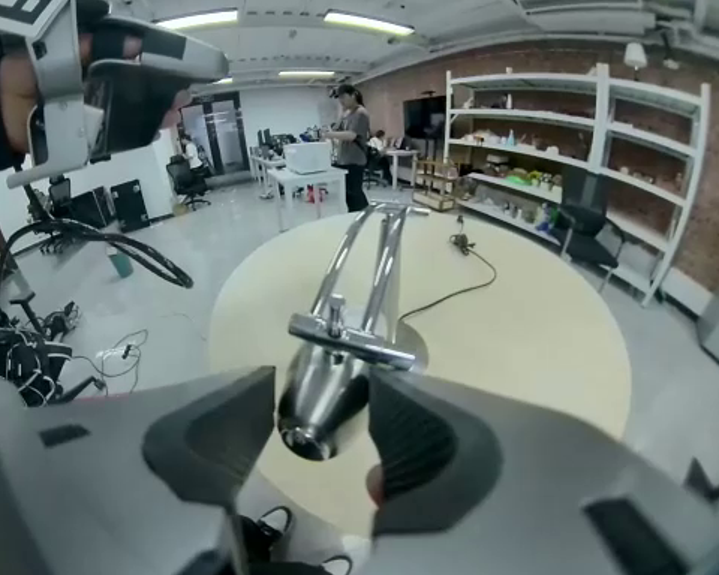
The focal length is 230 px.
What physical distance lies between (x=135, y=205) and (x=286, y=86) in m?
4.20

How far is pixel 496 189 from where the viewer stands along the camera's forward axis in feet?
8.82

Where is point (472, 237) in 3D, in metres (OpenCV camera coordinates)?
(0.370, -0.154, 0.697)

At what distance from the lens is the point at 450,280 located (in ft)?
1.69

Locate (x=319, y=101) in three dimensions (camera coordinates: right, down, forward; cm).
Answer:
(-83.6, -455.8, 434.2)

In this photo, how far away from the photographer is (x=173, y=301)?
142.5 centimetres

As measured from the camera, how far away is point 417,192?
3.37 m

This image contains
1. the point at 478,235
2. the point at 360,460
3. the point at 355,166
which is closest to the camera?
the point at 360,460

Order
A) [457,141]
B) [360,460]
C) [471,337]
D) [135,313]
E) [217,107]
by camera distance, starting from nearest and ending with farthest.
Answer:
[360,460], [471,337], [135,313], [457,141], [217,107]

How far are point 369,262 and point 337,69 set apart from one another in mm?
5233

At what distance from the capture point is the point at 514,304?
44.8 cm

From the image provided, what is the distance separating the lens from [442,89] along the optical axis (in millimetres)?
2813

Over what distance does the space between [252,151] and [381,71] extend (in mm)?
3362

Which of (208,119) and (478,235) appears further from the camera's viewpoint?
(208,119)

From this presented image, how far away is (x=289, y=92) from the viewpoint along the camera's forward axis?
393.7 cm

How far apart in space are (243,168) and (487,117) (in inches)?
201.07

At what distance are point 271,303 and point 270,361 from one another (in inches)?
5.67

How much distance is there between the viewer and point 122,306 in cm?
128.3

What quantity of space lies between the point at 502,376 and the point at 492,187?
3242 mm

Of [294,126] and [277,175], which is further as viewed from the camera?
[294,126]

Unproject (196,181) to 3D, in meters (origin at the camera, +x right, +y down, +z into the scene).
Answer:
(-3.034, -1.947, 3.252)

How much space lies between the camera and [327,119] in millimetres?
4653
